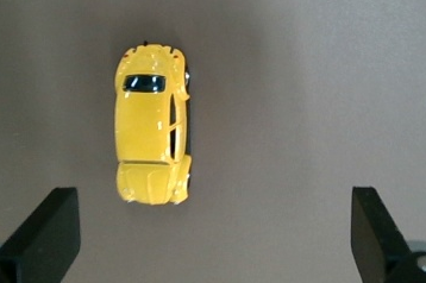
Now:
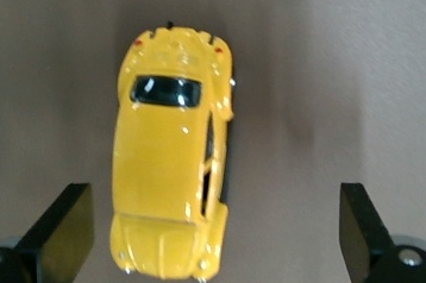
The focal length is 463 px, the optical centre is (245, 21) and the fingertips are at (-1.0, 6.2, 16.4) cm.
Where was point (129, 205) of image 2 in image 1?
[127, 155]
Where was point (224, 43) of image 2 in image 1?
[180, 52]
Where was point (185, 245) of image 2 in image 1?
[163, 180]
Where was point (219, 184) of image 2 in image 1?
[183, 140]
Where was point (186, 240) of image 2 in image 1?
[164, 177]
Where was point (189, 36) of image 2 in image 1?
[158, 49]
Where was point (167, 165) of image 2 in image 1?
[147, 128]
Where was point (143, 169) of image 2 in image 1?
[133, 133]
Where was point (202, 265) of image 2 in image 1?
[176, 193]
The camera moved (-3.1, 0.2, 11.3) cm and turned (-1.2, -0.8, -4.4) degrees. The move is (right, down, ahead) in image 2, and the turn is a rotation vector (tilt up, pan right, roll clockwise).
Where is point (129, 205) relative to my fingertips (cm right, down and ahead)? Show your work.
Match in image 1: (127, 155)
Lens distortion: small
Without the rotation = (127, 155) rotated by (1.2, 0.8, 4.4) degrees = (125, 135)
Parallax in y = 135 - 205 = -70 px
Pixels from centre = 135 - 21 = 114 px
Depth = (focal length × move down - pixels from centre × move ahead) / parallax = (463 × 0.2 - 114 × 11.3) / (-70) = (92.6 - 1288.2) / (-70) = -1195.6 / (-70) = 17.1 cm
Right of the camera = (x - centre x) × depth / focal length = (129 - 245) × 17.1 / 463 = -4.3 cm
Down from the camera = (y - centre y) × depth / focal length = (205 - 21) × 17.1 / 463 = 6.8 cm
From the fingertips = (right, down, depth) - fingertips = (-4.3, 6.8, 17.1) - (-1.0, 6.2, 16.4) = (-3.3, 0.6, 0.7) cm
Between the fingers? maybe
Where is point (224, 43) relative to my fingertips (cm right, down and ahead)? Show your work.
Match in image 1: (180, 52)
Lens distortion: small
Without the rotation = (180, 52) rotated by (1.2, 0.8, 4.4) degrees = (185, 37)
Parallax in x = 185 - 224 = -39 px
Pixels from centre = 185 - 245 = -60 px
Depth = (focal length × move right - pixels from centre × move ahead) / parallax = (463 × (-3.1) - (-60) × 11.3) / (-39) = (-1435.3 - (-678)) / (-39) = -757.3 / (-39) = 19.4 cm
Right of the camera = (x - centre x) × depth / focal length = (224 - 245) × 19.4 / 463 = -0.9 cm
Down from the camera = (y - centre y) × depth / focal length = (43 - 21) × 19.4 / 463 = 0.9 cm
From the fingertips = (right, down, depth) - fingertips = (-0.9, 0.9, 19.4) - (-1.0, 6.2, 16.4) = (0.1, -5.3, 3.0) cm
Between the fingers? no
